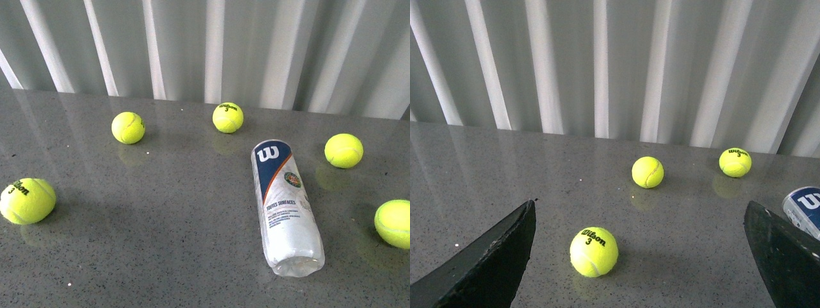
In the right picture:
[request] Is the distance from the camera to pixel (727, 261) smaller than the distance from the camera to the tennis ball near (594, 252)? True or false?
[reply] false
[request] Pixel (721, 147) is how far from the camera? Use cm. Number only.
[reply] 72.8
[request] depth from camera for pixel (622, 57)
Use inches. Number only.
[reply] 24.7
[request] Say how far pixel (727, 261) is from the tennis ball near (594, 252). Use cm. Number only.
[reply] 21.6
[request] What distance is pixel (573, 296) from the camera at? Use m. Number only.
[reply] 0.341
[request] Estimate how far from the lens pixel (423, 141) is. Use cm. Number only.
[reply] 68.7
